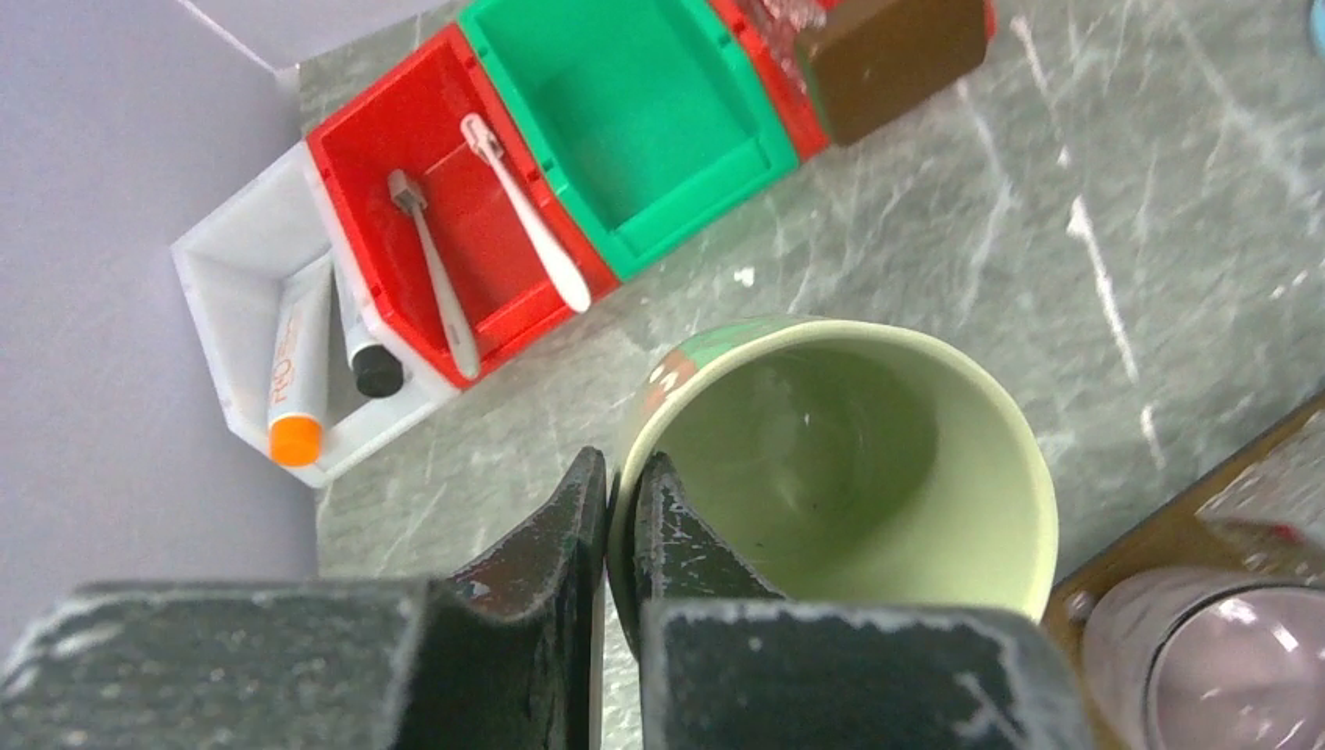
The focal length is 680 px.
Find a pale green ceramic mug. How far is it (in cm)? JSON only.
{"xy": [839, 430], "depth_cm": 19.5}
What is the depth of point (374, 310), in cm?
38.0
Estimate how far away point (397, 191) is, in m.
0.451
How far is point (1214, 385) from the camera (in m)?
0.320
